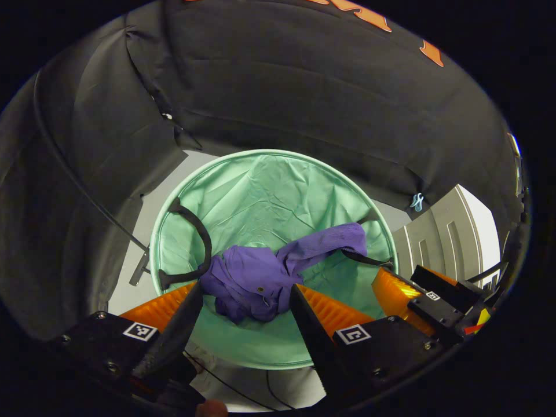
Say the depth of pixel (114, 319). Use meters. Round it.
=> 0.05 meters
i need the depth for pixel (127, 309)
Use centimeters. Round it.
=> 34 centimeters
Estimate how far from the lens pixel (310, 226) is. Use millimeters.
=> 438 millimeters
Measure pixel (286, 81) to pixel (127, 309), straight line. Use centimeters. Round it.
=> 103 centimeters
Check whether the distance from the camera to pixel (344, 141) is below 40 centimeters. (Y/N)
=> N
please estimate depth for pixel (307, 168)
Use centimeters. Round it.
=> 33 centimeters
